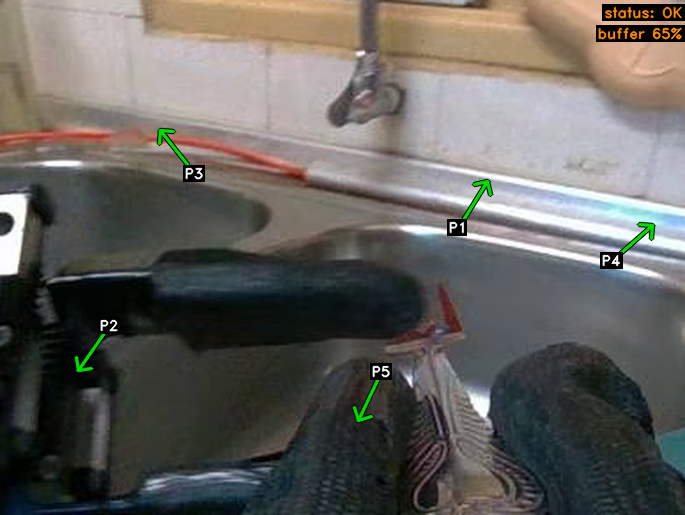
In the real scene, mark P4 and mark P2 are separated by 48 cm, point to point.
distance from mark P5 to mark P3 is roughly 77 cm
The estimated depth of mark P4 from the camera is 54 cm.
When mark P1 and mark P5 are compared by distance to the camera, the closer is mark P5.
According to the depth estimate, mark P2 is 17 cm from the camera.
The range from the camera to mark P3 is 81 cm.
